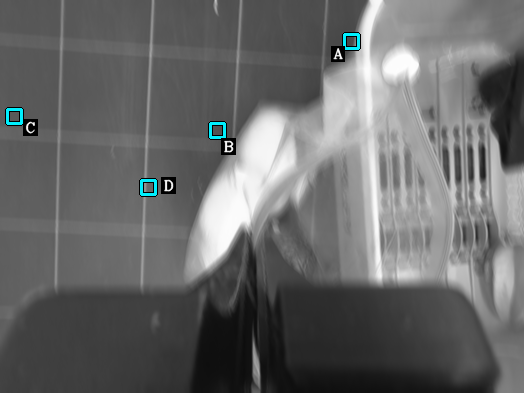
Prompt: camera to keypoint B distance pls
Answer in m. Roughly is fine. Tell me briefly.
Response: In camera coordinates, keypoint B has a depth of 0.39 metres.

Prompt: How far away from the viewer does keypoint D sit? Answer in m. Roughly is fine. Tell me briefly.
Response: From where the picture was taken, keypoint D is about 0.39 metres away.

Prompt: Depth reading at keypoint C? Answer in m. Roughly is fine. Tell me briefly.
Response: The distance between the lens and keypoint C is 0.37 metres.

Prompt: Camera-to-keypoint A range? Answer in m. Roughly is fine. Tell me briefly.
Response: In this image, the depth of keypoint A is roughly 0.39 metres.

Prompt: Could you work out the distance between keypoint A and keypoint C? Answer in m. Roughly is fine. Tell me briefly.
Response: The distance from keypoint A to keypoint C is 0.41 metres.

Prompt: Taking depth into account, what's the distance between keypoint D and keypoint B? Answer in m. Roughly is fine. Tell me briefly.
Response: The direct distance between keypoint D and keypoint B works out to 0.11 metres.

